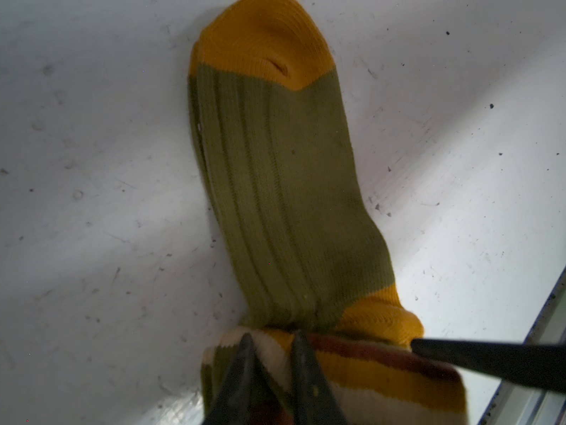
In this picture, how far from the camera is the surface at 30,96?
0.086m

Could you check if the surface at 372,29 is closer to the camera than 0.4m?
yes

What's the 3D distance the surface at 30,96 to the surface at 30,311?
0.076m

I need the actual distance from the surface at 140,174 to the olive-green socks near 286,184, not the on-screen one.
0.065m

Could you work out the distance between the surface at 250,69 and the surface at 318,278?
0.100m

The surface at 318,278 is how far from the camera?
0.118m

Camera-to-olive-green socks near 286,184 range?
0.116m

